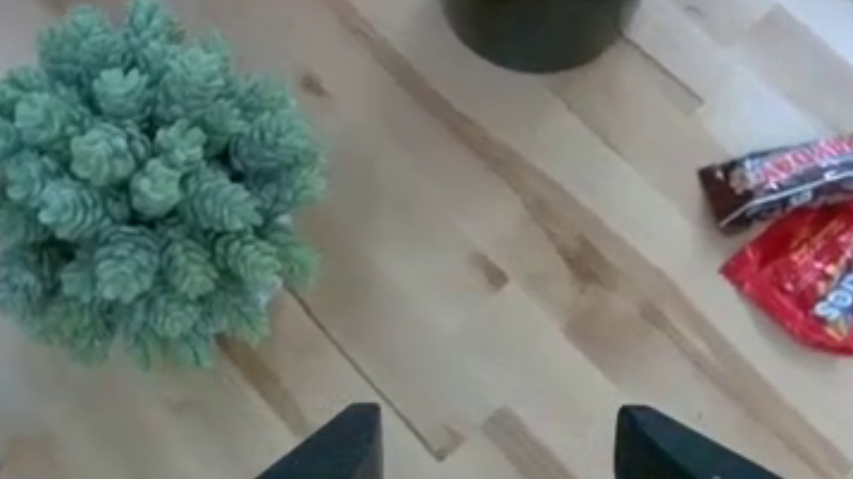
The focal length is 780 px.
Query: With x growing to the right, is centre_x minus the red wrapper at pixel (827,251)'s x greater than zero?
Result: no
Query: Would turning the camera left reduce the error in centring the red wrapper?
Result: no
